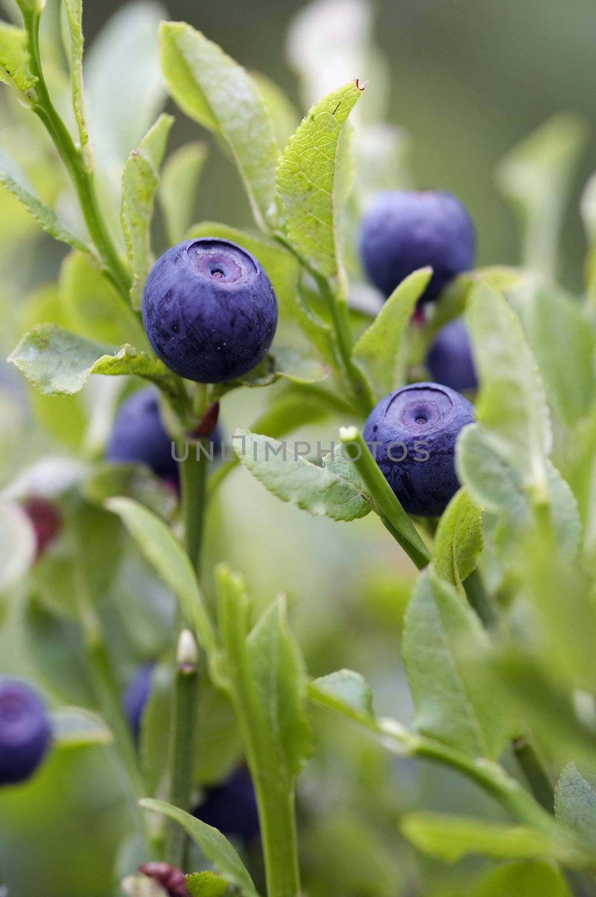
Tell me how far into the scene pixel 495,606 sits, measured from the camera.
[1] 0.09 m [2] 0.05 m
[1]
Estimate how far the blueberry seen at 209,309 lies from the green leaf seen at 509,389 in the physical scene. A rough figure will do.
0.02 m
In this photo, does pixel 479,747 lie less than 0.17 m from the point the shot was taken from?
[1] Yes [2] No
[1]
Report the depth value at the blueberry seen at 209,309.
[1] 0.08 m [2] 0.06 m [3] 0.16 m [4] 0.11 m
[1]
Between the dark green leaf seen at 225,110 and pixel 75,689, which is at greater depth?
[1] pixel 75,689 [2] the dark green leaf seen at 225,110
[1]
